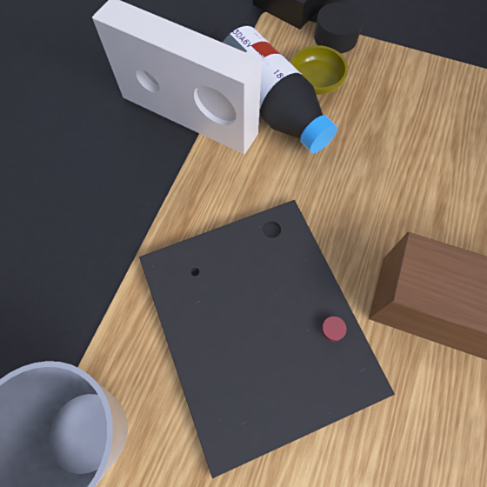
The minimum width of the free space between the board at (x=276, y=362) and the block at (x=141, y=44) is 6.3 cm.
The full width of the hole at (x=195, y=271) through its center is 0.7 cm.
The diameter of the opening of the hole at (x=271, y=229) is 1.5 cm.
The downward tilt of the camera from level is 68°.
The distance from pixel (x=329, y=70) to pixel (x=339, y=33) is 3.5 cm.
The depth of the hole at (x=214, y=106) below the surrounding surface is 0.5 cm.
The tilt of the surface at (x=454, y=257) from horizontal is 0°.
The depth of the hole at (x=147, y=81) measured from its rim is 1.0 cm.
